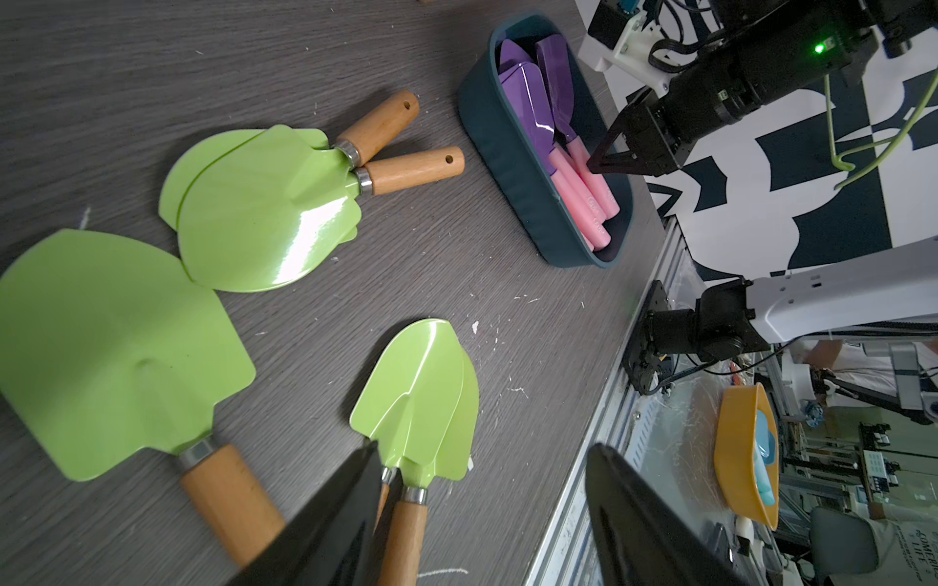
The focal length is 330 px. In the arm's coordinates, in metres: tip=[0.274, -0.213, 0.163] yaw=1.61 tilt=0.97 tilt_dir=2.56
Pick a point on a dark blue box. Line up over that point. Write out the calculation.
Dark blue box: at (511, 167)
Where the gripper would land: (325, 418)
Gap right in the picture ≈ 0.133 m
Gap up in the picture ≈ 0.201 m
Picture right, in the arm's axes = (cos(yaw), sin(yaw)) = (cos(1.61), sin(1.61)) = (-0.039, 0.999)
Picture up, in the arm's axes = (-sin(yaw), cos(yaw)) = (-0.999, -0.039)
Move = gap right * picture right + gap up * picture up = 0.133 * (-0.039, 0.999) + 0.201 * (-0.999, -0.039) = (-0.206, 0.125) m
Target = tip + move = (0.274, -0.213) + (-0.206, 0.125) = (0.068, -0.088) m
Length of the move = sqrt((-0.206)^2 + 0.125^2) = 0.241 m
Lined up before moving (within 0.02 m)? 0.241 >= 0.02, so no
